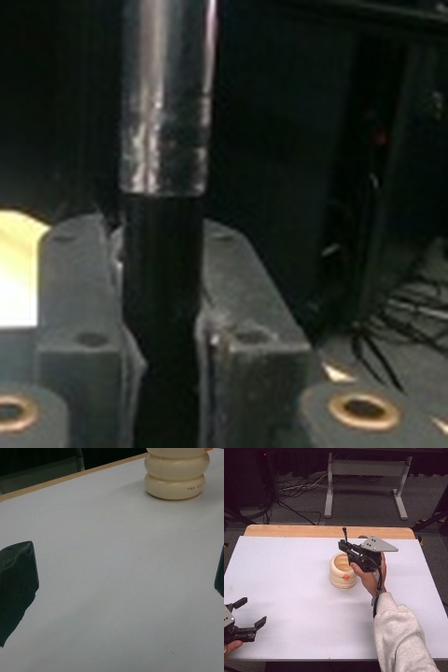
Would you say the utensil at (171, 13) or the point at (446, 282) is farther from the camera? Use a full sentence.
As for the utensil at (171, 13) and the point at (446, 282), the farther away is the point at (446, 282).
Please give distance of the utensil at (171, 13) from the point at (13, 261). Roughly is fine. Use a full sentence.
The distance separating the utensil at (171, 13) and the point at (13, 261) is roughly 502 mm.
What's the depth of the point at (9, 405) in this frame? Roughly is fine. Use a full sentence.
From where the picture was taken, the point at (9, 405) is about 68 mm away.
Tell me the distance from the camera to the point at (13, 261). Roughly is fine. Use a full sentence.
By my estimate, the point at (13, 261) is 553 mm from the camera.
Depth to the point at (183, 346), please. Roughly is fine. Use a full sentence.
The estimated depth of the point at (183, 346) from the camera is 84 mm.
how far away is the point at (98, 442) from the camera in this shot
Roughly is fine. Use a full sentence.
The distance between the lens and the point at (98, 442) is 76 mm.
